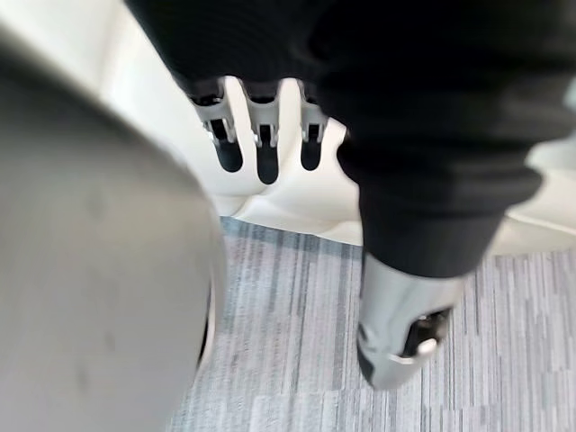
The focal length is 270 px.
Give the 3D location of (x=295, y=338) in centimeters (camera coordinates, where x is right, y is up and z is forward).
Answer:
(-0.2, -27.4, 65.0)

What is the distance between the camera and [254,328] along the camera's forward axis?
60.6 centimetres

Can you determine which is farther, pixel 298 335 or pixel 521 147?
pixel 298 335

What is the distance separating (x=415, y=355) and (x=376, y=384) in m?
0.016

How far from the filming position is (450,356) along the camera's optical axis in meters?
0.865

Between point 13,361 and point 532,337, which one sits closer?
point 13,361

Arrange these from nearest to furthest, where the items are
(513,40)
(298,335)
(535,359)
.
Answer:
1. (513,40)
2. (298,335)
3. (535,359)

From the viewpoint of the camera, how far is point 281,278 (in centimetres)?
66.1

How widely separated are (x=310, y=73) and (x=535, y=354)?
1.469m

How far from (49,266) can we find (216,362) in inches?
20.42

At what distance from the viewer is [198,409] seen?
1.737 ft

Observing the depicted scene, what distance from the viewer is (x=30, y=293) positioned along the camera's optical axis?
4.15 inches

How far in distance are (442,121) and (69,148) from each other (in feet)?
0.555

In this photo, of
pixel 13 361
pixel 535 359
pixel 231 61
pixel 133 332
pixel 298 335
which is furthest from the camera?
pixel 535 359

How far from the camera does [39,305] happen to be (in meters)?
0.108

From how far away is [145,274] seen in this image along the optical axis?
0.557ft

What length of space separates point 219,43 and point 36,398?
143mm

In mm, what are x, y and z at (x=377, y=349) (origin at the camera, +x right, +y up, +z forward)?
(23, -36, 78)

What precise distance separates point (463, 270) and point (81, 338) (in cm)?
15.4

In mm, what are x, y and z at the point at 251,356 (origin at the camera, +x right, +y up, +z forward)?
(-97, -288, 592)

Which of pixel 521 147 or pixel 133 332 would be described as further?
pixel 133 332

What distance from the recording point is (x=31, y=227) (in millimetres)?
110

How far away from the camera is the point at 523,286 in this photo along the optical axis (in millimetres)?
1110
